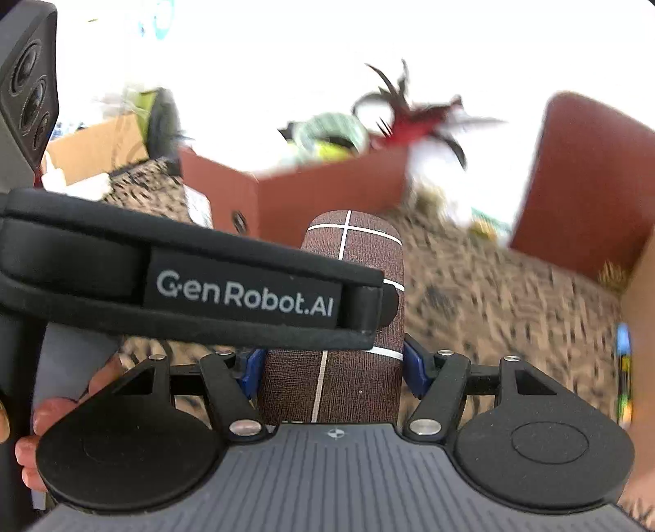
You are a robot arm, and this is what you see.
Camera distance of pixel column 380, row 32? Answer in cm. Maybe 38.9cm.
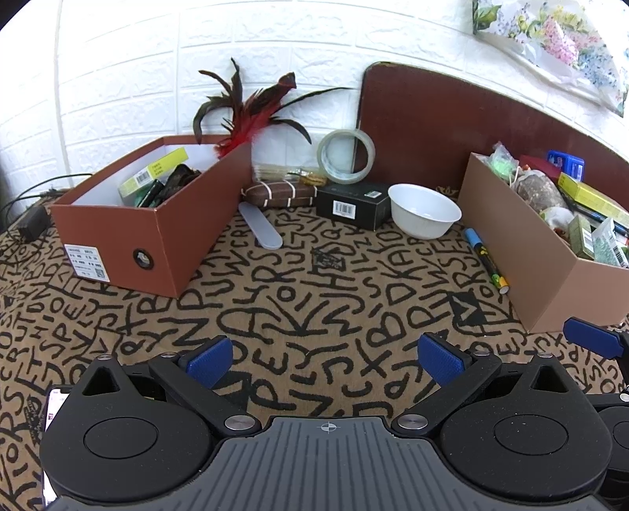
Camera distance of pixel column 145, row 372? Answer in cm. Maybe 8.2cm.
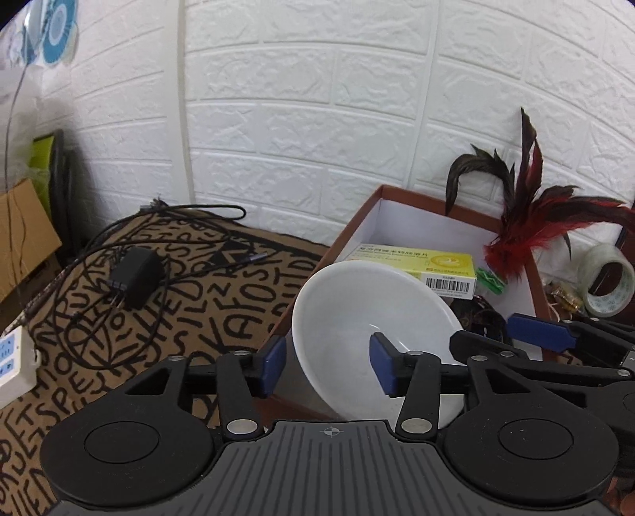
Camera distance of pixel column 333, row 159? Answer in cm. Maybe 34.4cm.
